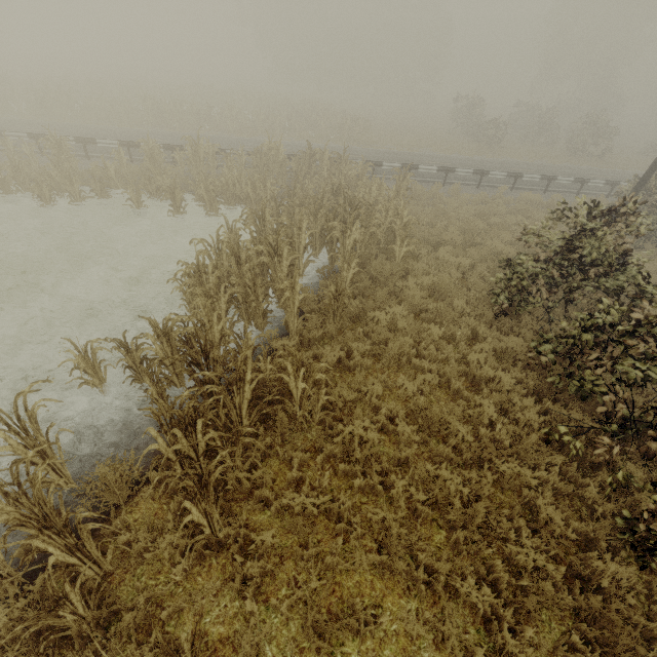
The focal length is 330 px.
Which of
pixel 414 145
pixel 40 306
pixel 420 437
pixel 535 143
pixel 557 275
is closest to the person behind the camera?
pixel 420 437

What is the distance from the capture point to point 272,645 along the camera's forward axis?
11.9ft

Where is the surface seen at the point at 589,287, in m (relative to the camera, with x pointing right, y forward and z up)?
(5.46, 6.87, 0.85)

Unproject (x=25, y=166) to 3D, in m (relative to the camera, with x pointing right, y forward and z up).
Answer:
(-12.50, 13.53, 6.66)

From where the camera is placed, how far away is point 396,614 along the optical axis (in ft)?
12.9

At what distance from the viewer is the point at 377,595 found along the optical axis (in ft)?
13.3

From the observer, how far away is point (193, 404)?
447 cm

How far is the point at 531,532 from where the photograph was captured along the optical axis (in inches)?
188

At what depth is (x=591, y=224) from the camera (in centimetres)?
679

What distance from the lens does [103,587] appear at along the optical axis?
3592 millimetres

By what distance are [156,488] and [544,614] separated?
5362mm

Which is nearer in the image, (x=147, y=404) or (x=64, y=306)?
(x=147, y=404)

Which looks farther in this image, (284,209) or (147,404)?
(284,209)

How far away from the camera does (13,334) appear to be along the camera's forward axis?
770 cm

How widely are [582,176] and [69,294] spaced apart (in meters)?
29.1

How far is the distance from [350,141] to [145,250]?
67.0 feet

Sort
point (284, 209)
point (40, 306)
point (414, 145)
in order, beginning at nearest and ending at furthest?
point (40, 306), point (284, 209), point (414, 145)

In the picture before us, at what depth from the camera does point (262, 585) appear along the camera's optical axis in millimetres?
4023

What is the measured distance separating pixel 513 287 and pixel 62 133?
79.2 feet

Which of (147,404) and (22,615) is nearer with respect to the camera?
(22,615)

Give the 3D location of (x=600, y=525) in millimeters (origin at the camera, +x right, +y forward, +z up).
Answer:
(3778, 4570, -2735)
